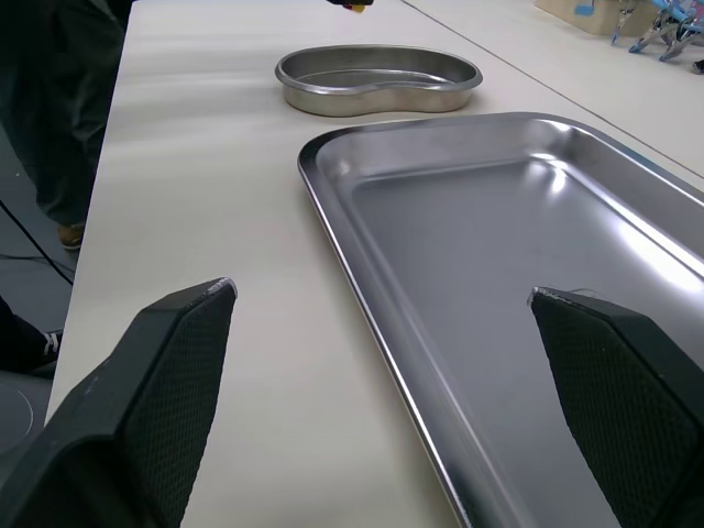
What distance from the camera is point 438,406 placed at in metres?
0.137

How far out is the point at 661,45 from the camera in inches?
22.32

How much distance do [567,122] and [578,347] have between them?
29.2cm

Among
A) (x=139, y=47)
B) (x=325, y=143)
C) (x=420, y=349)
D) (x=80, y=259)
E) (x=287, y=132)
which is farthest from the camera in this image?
(x=139, y=47)

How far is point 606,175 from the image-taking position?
0.950 feet

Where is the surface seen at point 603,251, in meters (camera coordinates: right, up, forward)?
(0.144, 0.008, 0.243)

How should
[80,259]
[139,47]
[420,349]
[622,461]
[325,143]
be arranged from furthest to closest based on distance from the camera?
[139,47] > [325,143] > [80,259] > [420,349] > [622,461]

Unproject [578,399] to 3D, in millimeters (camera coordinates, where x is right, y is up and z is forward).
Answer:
(44, -26, 83)

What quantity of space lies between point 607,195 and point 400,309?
188 millimetres

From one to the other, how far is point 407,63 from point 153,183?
0.985 feet

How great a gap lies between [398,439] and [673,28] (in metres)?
0.657

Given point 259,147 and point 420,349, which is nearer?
point 420,349

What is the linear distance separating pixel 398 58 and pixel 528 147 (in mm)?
198

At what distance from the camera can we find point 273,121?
34.9cm

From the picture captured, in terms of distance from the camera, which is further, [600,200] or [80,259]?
[600,200]

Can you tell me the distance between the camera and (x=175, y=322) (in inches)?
2.82

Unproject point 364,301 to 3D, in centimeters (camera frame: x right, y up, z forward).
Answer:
(0.5, -1.4, 16.9)

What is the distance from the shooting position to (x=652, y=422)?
0.063 m

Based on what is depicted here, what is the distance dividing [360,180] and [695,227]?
7.76 inches

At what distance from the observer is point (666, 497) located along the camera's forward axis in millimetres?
61

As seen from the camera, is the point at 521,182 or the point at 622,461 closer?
the point at 622,461

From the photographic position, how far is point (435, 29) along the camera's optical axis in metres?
0.588

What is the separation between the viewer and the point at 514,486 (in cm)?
13.8
